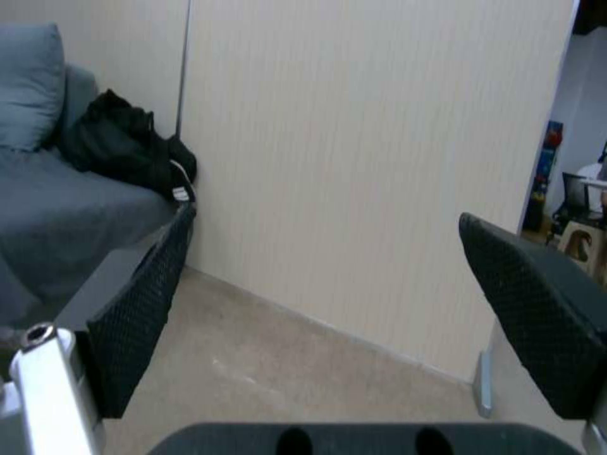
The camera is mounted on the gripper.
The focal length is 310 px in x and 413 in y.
What is the depth value of point [284, 151]? No need to be exact. Answer in a sentence.
Answer:
I'd estimate 46 inches.
Check which of point [159, 67] and point [430, 284] is farther from the camera. Answer in a sentence.
Answer:
Point [159, 67] sits farther back.
Estimate the real-world distance between point [430, 284] and point [392, 354]. No need to be exact. Answer in a sentence.
Answer:
I get 9 inches.
